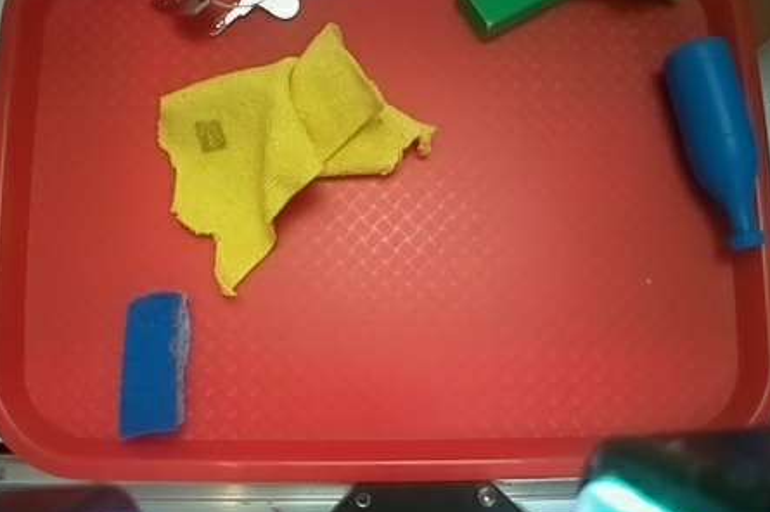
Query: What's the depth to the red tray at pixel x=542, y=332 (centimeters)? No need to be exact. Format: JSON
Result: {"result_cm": 31}
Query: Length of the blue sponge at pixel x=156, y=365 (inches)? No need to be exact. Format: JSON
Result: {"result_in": 3}
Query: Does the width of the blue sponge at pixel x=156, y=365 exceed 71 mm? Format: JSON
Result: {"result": false}
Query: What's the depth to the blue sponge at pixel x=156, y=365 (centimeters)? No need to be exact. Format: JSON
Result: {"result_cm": 29}
